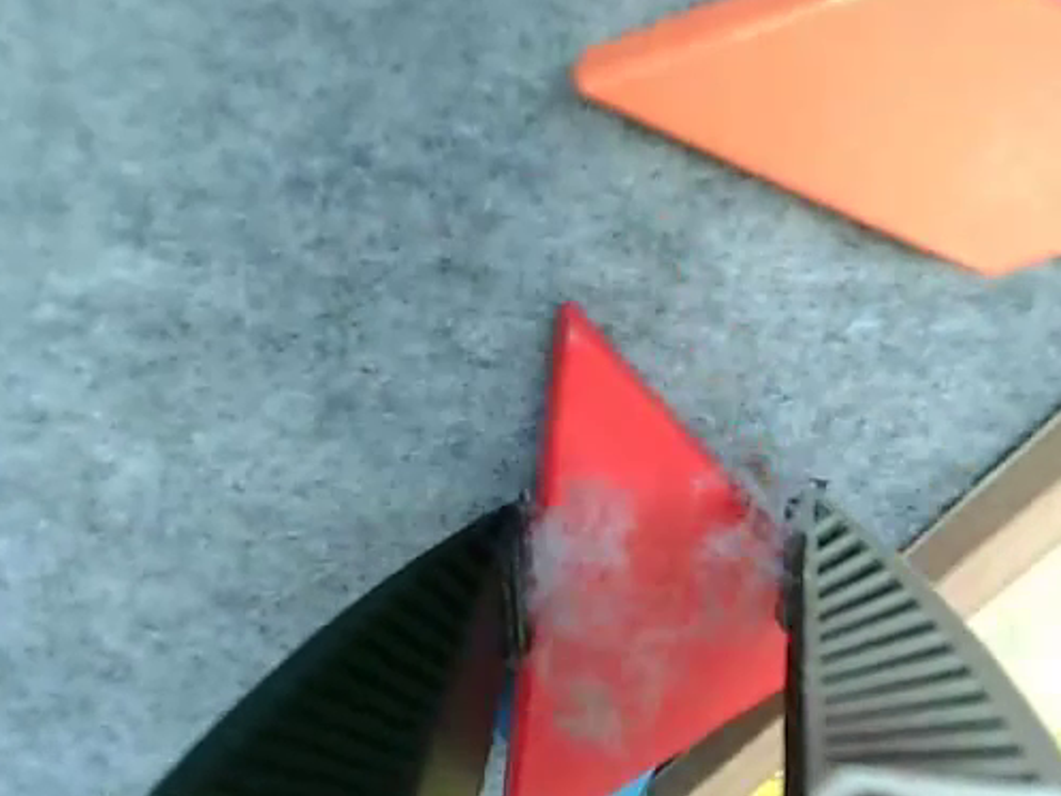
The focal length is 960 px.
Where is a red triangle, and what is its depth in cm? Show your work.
Position in the image: (656, 632)
Edge pixels: (531, 579), (775, 606)
Span in pixels = √((775 - 531)² + (606 - 579)²) = 245 px
Real span ≈ 3.0 cm
Distance from the camera = focal length × real span / span in pixels = 960 × 3.0 / 245 = 11.8 cm
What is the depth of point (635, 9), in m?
0.092
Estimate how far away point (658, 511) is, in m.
0.116
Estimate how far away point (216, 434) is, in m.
0.125
